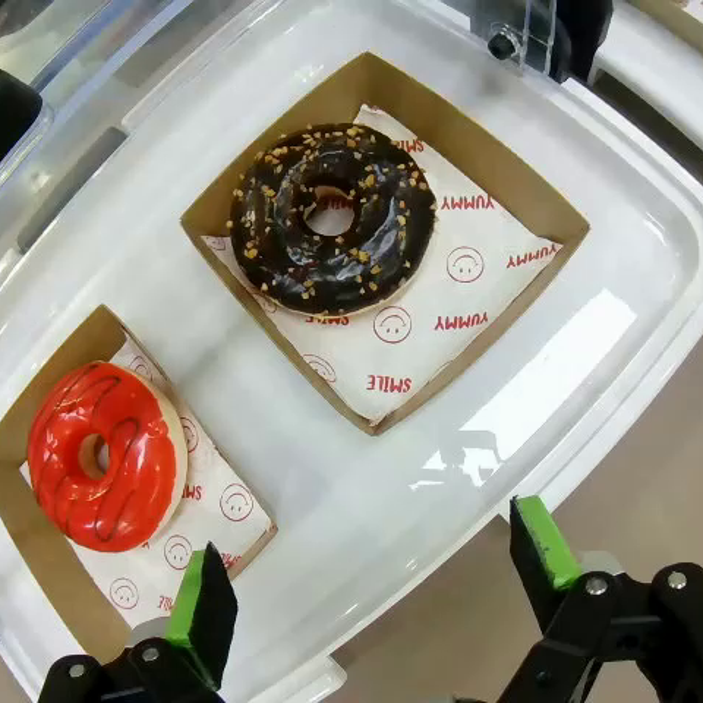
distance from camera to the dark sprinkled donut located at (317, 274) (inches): 8.8
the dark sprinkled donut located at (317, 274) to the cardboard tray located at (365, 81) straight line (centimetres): 11.6
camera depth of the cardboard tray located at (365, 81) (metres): 0.252
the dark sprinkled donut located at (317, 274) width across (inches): 3.6
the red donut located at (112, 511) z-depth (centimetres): 23.0
